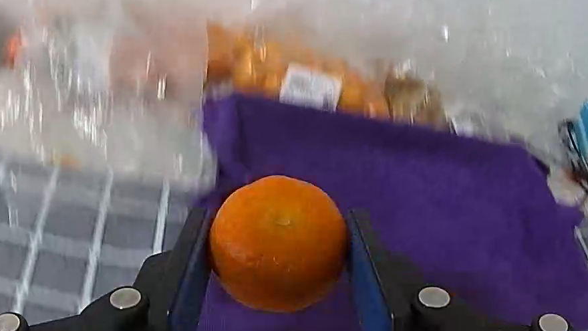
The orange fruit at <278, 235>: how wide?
Maybe 3.6 cm.

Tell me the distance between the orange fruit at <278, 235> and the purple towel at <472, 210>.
My estimate is 31.7 cm.

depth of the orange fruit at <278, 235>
Depth: 10.0 cm.

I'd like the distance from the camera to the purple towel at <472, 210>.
Roughly 35.2 cm from the viewpoint.

